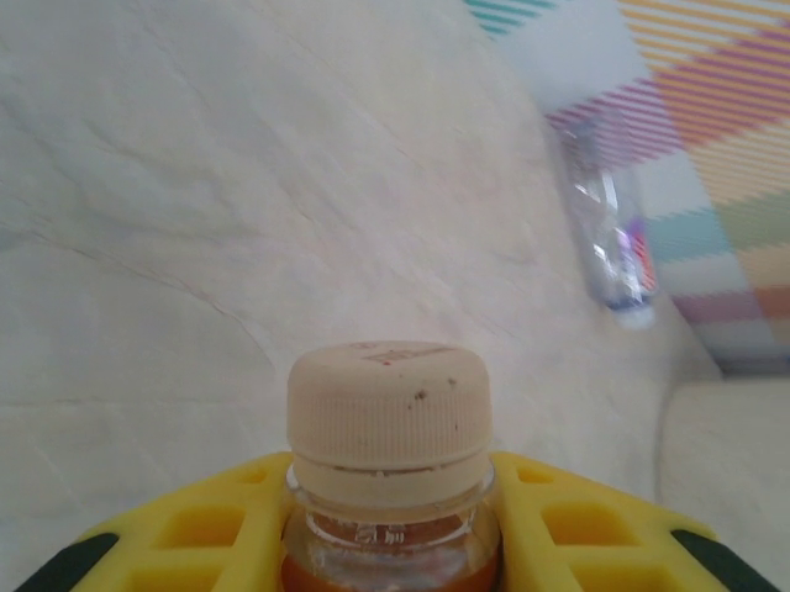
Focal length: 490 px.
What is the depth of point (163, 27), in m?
0.182
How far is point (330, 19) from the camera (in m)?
0.242
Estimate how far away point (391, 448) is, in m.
0.066
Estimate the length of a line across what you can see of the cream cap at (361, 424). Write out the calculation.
Physical size ≈ 3.1 cm
Endpoints: (288, 424), (491, 424)
Apparent size = 491 - 288 = 203 px
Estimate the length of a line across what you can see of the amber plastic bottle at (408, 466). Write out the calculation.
Physical size ≈ 3.1 cm
Endpoints: (291, 466), (490, 466)
Apparent size = 490 - 291 = 199 px
